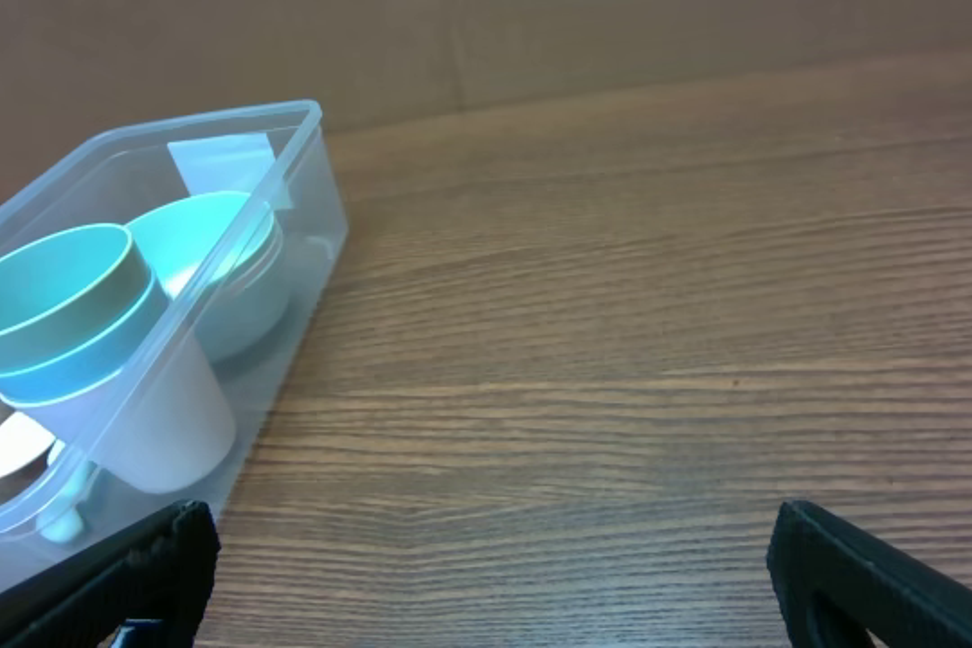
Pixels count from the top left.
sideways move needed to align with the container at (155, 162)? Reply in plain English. 9.9 inches to the left, approximately.
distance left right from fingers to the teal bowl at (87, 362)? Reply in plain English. 6.1 inches to the left, more or less.
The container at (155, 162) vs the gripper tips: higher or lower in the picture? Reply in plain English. The container at (155, 162) is higher in the picture.
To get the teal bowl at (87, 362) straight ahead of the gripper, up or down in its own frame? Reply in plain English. Move down.
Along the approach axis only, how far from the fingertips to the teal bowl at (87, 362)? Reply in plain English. 4.9 inches.
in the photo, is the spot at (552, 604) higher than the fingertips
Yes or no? No.
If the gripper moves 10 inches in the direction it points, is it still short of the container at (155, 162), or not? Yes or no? Yes.
